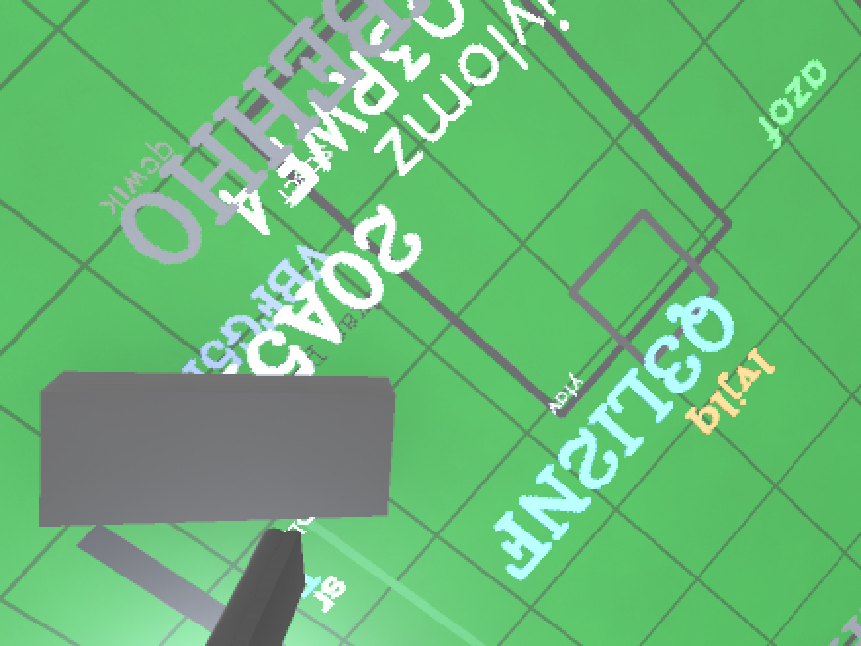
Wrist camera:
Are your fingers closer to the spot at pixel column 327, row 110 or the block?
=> block
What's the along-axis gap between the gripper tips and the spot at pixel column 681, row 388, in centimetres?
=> 16.8
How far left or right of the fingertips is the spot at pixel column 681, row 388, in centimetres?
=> right by 4.4
